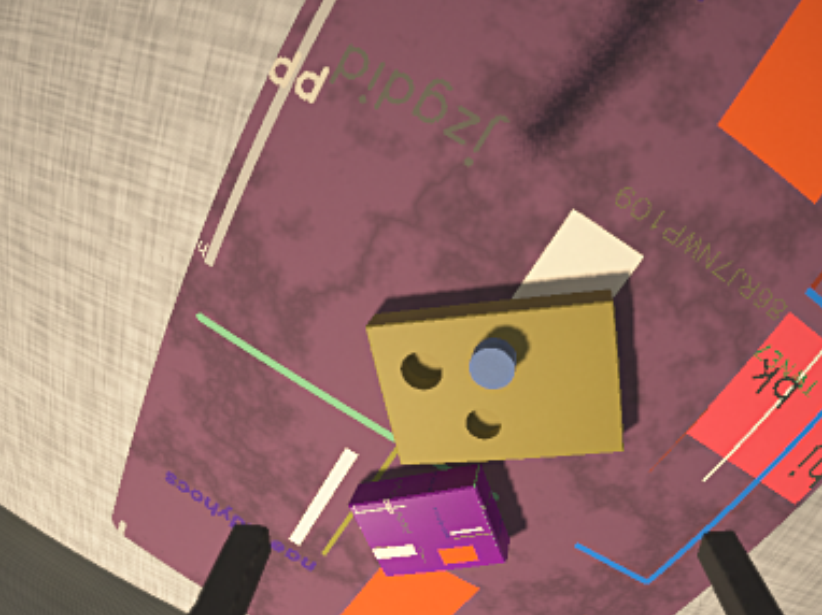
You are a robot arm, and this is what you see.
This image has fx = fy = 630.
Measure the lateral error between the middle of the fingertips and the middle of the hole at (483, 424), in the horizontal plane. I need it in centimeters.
3
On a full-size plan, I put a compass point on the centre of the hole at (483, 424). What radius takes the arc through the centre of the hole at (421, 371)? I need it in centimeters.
3
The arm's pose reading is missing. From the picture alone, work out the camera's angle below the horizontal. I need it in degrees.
64
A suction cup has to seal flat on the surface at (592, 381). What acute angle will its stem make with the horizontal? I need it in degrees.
90
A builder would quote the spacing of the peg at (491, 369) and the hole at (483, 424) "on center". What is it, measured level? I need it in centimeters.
3
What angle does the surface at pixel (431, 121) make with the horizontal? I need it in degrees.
0
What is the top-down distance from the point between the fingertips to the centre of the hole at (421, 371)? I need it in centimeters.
3
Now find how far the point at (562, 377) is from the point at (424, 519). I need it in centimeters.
8
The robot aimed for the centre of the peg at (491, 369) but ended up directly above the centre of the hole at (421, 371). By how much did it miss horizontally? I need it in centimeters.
3
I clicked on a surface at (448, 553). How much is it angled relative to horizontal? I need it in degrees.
0
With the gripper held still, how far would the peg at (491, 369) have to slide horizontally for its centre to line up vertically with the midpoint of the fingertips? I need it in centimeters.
1
